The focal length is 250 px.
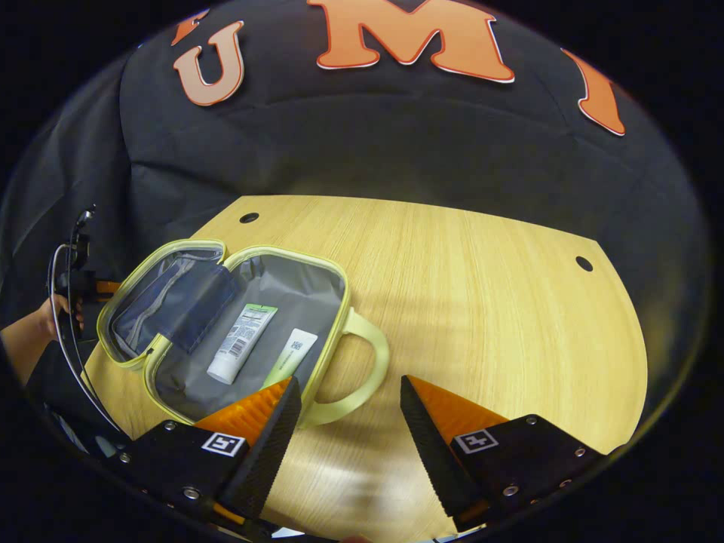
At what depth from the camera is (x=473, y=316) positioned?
337mm

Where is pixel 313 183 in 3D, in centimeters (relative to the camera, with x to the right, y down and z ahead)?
(-12.2, -25.9, 58.2)

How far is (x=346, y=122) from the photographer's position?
414mm

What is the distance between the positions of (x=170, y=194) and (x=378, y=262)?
75.3cm

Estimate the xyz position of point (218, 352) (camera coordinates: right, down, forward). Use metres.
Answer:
(-0.188, 0.121, 0.262)

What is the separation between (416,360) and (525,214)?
47.2cm

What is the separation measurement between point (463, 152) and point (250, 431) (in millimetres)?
550

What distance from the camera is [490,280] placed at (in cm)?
38.9

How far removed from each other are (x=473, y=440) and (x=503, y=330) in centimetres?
30.5

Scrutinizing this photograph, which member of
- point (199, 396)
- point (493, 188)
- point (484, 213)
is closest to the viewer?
point (199, 396)

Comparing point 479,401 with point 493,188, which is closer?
point 479,401

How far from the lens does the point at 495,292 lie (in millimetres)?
370

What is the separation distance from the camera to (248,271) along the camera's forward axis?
1.232 ft

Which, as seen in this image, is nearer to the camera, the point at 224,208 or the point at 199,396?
the point at 199,396

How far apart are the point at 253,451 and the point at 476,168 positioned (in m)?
0.568

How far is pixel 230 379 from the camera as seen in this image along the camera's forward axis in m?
0.246

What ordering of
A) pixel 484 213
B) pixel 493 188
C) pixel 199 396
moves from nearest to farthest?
pixel 199 396 → pixel 493 188 → pixel 484 213

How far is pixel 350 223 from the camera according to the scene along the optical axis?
538mm

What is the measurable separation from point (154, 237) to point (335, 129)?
0.771 metres

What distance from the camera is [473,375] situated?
10.51 inches

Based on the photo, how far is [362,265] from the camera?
436mm

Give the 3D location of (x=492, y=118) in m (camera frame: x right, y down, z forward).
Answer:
(0.252, -0.329, 0.317)

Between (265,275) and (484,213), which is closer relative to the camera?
(265,275)
